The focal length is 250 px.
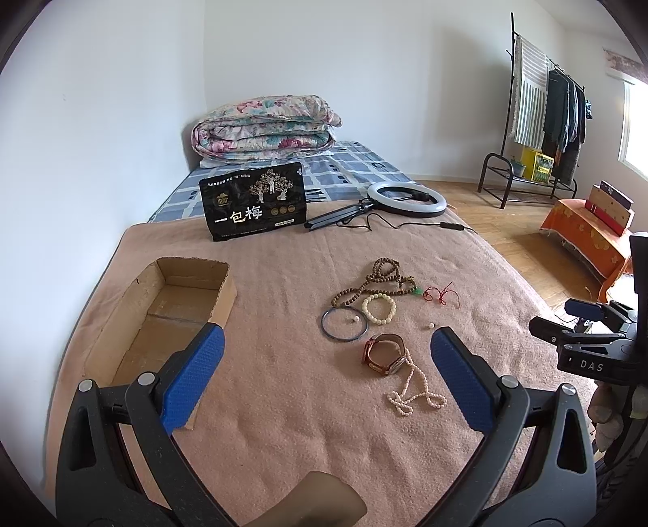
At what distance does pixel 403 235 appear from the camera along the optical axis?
0.58m

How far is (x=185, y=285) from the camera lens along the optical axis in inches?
16.06

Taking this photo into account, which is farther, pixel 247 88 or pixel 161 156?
pixel 247 88

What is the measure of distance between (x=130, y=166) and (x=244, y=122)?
0.62 meters

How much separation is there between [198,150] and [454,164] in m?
1.96

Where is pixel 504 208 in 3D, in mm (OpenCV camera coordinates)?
(1424, -376, 1590)

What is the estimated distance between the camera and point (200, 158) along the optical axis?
1.25 meters

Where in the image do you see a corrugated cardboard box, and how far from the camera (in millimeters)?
(162, 308), 362 millimeters

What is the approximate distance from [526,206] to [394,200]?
1933 mm

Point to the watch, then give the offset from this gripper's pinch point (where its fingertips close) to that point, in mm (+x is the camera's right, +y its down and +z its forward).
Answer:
[384,355], offset (82, 103, 190)

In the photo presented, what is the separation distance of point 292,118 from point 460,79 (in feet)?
4.95

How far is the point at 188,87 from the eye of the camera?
0.95m

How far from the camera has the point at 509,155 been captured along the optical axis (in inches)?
61.69

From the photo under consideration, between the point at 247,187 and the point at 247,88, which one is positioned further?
the point at 247,88

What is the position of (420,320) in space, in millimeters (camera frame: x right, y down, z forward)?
(151, 102, 369)

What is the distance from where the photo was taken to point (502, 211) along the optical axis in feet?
5.05

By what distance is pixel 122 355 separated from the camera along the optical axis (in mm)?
271

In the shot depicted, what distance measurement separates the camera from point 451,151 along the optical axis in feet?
5.91

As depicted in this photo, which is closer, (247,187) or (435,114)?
(247,187)
